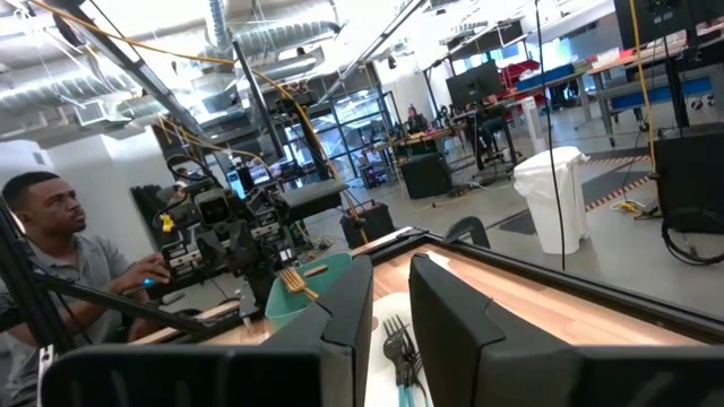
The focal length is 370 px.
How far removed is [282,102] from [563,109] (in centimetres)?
497.4

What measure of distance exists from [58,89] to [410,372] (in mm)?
4927

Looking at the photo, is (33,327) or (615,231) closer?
(33,327)

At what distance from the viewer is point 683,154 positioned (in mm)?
1933

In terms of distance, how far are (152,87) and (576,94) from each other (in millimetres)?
5419

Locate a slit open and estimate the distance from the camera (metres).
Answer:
[391, 282], 0.684 metres

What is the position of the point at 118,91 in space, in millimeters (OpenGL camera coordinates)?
(-2766, 1319, -4148)

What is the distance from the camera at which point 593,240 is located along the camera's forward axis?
2.413m

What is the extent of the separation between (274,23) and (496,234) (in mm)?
3496

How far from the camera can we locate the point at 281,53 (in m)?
5.334

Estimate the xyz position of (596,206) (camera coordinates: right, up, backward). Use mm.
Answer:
(1915, 1, -2948)

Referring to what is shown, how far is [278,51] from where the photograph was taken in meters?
4.703

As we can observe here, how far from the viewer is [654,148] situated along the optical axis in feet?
6.727

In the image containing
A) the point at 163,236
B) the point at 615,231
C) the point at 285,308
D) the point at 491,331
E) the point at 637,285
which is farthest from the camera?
the point at 615,231

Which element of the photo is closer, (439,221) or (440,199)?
(439,221)

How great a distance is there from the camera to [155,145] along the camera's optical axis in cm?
512.4

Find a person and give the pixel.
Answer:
(57, 266)

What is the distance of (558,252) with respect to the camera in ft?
7.721

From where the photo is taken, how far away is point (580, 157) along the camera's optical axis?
2.248 metres
